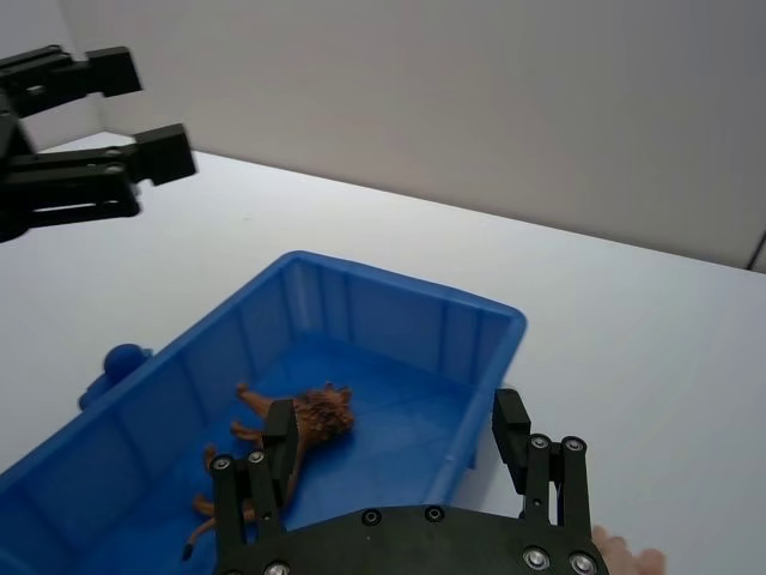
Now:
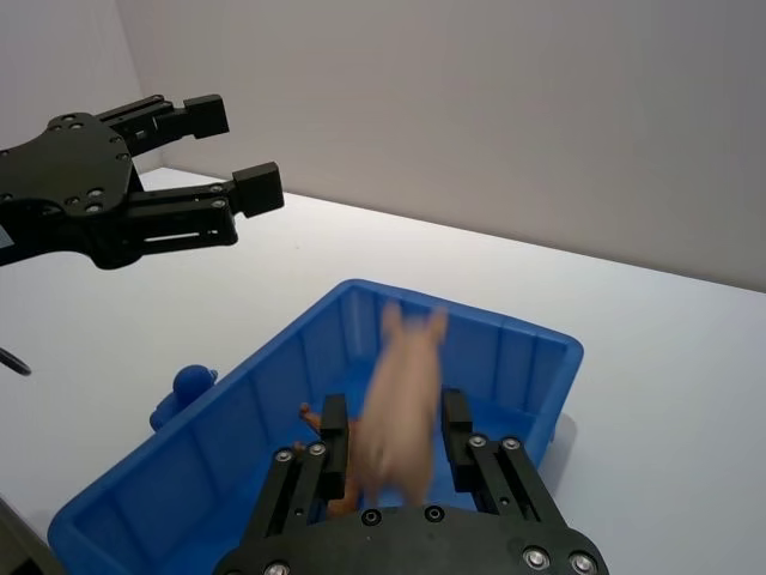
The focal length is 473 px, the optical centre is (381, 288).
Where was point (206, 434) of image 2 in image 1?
[133, 417]
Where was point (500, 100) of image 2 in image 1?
[455, 62]
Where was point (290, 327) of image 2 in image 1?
[226, 302]
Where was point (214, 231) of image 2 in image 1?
[113, 201]
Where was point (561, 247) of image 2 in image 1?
[516, 216]
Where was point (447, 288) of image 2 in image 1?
[399, 259]
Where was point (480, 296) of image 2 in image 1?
[432, 267]
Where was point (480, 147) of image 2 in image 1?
[435, 113]
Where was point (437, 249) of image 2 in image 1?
[391, 219]
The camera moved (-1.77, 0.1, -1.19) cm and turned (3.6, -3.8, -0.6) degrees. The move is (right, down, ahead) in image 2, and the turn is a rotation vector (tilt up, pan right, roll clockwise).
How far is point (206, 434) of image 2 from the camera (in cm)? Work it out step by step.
Same point in image 1: (133, 417)
Lens distortion: small
With the camera's turn undone = (133, 417) rotated by (-3.6, 3.8, 0.6) degrees = (166, 442)
Shift in x = 166 - 206 = -40 px
Pixels from centre = 166 - 381 = -215 px
Depth = (focal length * move right - pixels from centre * move ahead) / shift = (473 * (-1.77) - (-215) * (-1.19)) / (-40) = (-837.21 - 255.85) / (-40) = -1093.06 / (-40) = 27.3 cm
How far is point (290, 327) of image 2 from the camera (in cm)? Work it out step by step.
Same point in image 1: (226, 302)
Lens distortion: small
With the camera's turn undone = (226, 302) rotated by (-3.6, 3.8, 0.6) degrees = (259, 330)
Shift in x = 259 - 290 = -31 px
Pixels from centre = 259 - 381 = -122 px
Depth = (focal length * move right - pixels from centre * move ahead) / shift = (473 * (-1.77) - (-122) * (-1.19)) / (-31) = (-837.21 - 145.18) / (-31) = -982.39 / (-31) = 31.7 cm
